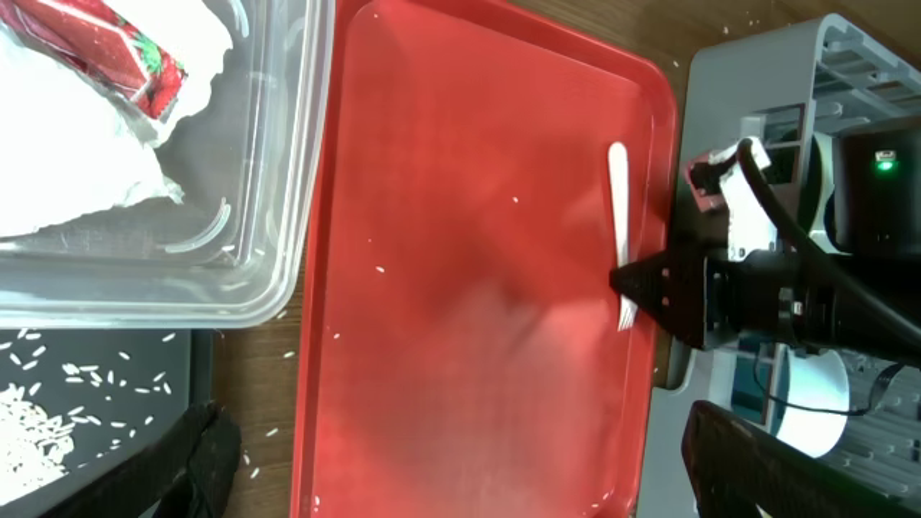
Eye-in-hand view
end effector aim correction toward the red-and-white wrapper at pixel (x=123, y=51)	left 15.2 centimeters, then up 6.5 centimeters
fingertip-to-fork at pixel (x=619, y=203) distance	32.8 centimeters
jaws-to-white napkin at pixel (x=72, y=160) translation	left 15.9 centimeters, then up 2.6 centimeters, then forward 11.7 centimeters
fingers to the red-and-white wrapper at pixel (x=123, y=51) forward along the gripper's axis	15.8 centimeters
